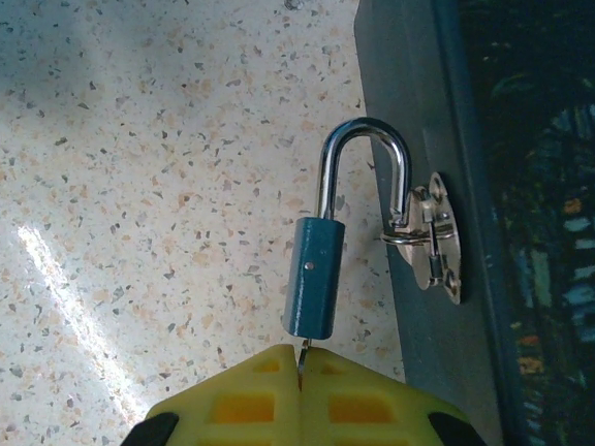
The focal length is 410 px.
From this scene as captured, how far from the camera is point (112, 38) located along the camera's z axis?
0.139 metres

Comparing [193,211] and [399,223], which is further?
[193,211]

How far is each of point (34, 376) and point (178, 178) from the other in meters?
0.080

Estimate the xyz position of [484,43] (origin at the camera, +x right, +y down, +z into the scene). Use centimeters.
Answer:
(2.8, -2.7, 6.1)

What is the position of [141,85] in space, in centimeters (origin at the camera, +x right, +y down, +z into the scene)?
(-5.4, -4.7, 13.8)

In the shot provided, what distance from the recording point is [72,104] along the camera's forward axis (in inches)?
5.40

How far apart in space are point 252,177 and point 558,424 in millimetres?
104

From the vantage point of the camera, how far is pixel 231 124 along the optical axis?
5.37 inches

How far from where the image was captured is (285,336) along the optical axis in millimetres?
132

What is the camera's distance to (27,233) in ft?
0.440

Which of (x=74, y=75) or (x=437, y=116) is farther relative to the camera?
(x=74, y=75)

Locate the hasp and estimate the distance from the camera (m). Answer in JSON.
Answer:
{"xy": [434, 235], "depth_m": 0.076}

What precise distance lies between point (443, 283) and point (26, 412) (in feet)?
0.449

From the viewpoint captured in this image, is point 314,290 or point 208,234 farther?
point 208,234

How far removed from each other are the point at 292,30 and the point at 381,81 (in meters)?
0.047

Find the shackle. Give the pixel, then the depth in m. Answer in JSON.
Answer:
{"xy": [366, 126], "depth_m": 0.084}

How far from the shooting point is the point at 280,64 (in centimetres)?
13.8

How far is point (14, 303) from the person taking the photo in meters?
0.132

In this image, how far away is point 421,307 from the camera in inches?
3.86
